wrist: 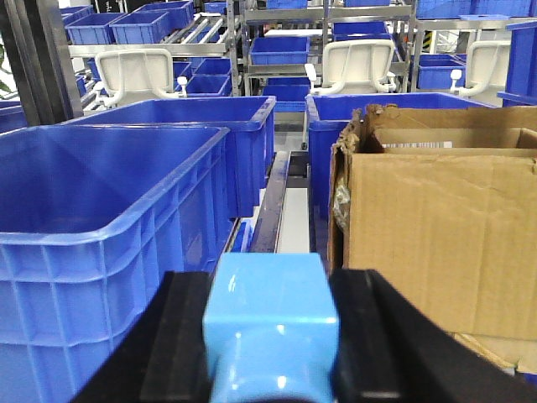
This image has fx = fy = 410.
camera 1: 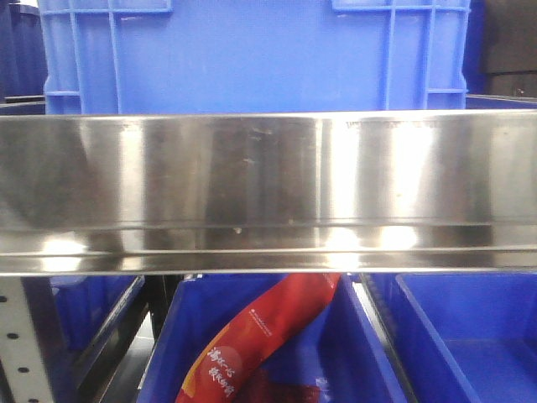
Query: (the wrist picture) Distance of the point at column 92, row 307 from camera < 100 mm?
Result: no
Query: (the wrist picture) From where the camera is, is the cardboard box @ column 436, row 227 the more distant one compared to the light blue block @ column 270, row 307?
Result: yes
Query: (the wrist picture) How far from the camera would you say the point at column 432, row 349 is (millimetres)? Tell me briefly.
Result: About 78 mm.
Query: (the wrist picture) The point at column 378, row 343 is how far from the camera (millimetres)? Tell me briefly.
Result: Around 86 mm.
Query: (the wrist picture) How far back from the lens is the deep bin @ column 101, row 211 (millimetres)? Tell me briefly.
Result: Around 716 mm.
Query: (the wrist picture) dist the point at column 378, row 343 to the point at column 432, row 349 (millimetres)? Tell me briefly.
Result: That's roughly 11 mm.
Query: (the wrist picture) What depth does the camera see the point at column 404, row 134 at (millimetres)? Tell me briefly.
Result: Its depth is about 573 mm.
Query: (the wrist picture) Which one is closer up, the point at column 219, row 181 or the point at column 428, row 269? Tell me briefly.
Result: The closer one is the point at column 428, row 269.
